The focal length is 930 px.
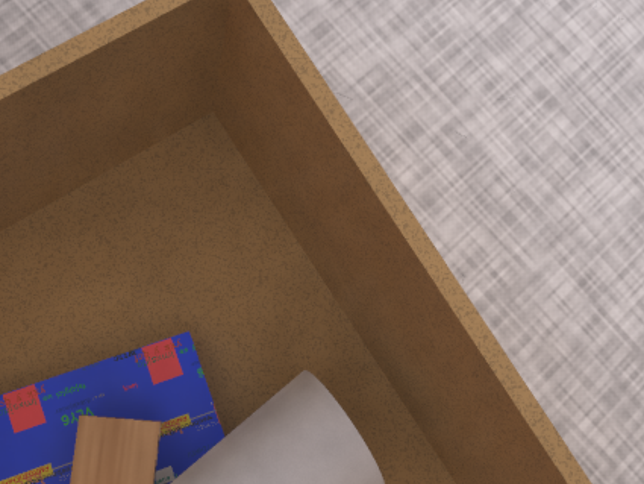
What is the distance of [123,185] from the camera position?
531mm

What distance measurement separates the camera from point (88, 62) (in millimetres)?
379

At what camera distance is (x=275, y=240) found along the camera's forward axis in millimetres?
539

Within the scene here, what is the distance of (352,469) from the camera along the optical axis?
450 millimetres

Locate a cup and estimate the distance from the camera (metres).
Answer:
(268, 481), 0.444 metres

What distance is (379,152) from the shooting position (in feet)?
1.85

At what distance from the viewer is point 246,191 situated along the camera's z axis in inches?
21.33

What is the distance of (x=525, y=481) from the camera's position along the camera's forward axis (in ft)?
1.36

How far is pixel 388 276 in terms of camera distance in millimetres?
425
